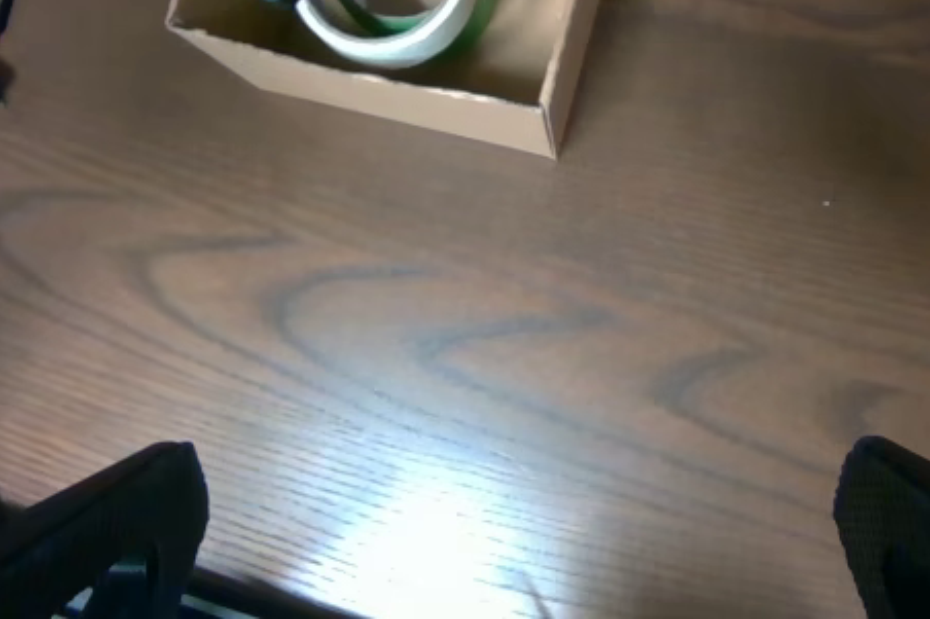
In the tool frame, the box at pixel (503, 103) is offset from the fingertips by 0.8 cm left, 0.4 cm up and 23.0 cm forward.
